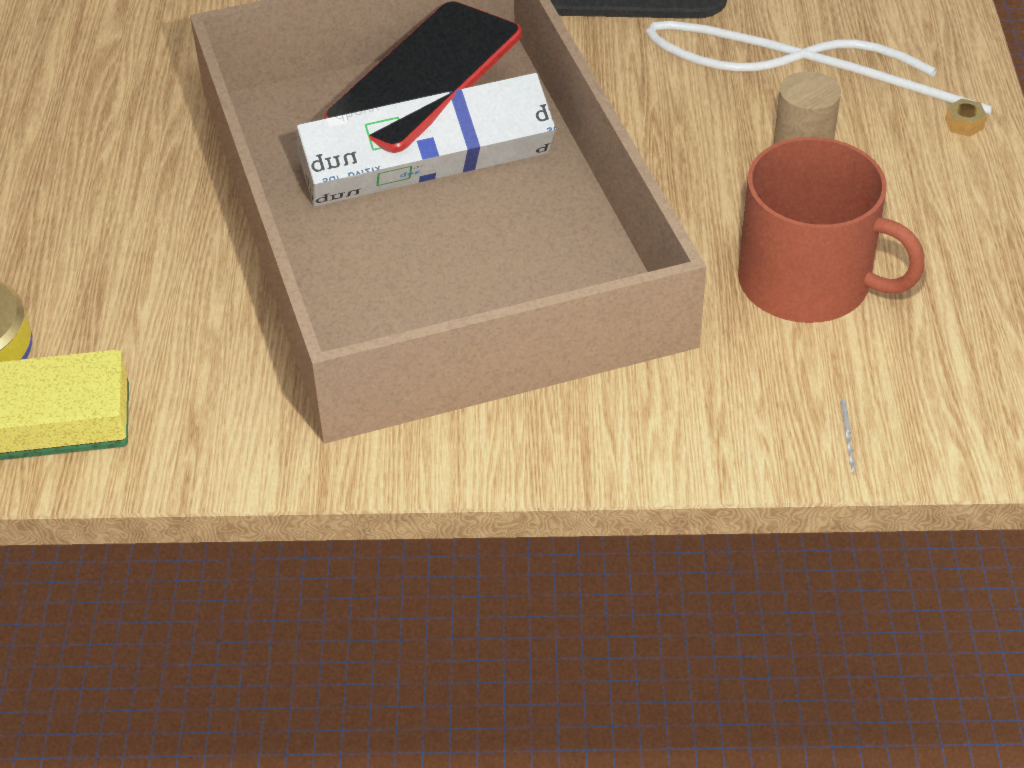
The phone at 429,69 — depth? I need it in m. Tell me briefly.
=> 1.33 meters.
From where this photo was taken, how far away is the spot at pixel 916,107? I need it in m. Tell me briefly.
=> 1.38 meters or so.
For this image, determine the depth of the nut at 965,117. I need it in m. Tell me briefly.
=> Estimated at 1.35 meters.
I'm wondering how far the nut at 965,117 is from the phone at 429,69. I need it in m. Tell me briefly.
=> roughly 0.40 meters
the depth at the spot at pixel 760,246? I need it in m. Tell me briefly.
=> Approximately 1.20 meters.
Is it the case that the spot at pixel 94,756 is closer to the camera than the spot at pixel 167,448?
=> nope
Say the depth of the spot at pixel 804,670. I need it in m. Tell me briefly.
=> About 2.07 meters.
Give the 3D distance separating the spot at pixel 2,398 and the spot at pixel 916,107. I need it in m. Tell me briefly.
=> Looks like 0.71 meters.
